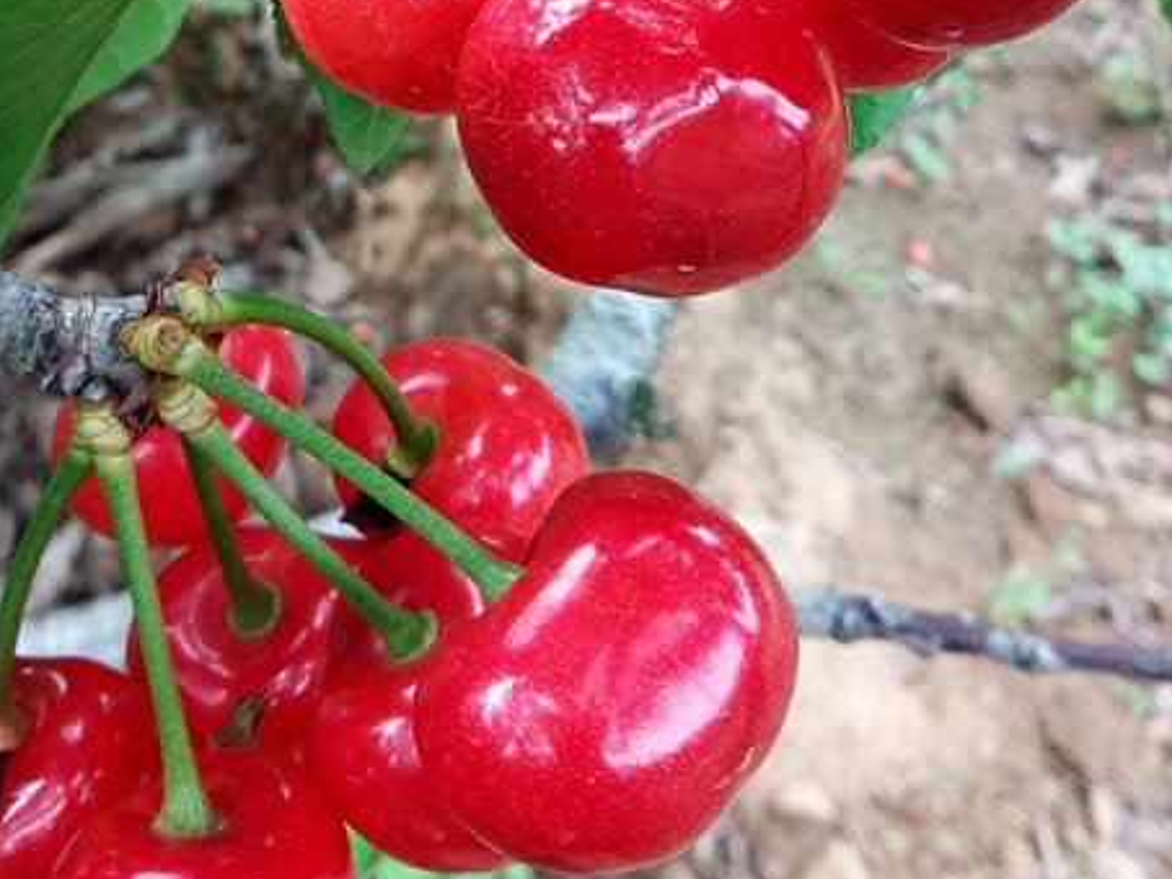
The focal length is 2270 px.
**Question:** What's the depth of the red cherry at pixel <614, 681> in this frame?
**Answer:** about 14.5 centimeters

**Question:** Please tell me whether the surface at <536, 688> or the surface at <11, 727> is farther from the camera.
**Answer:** the surface at <11, 727>

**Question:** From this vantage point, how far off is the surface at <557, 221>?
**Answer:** about 13.6 centimeters

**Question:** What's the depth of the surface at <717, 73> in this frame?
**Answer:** about 13.4 centimeters

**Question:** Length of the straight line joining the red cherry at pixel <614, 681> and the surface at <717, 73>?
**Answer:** about 4.1 centimeters

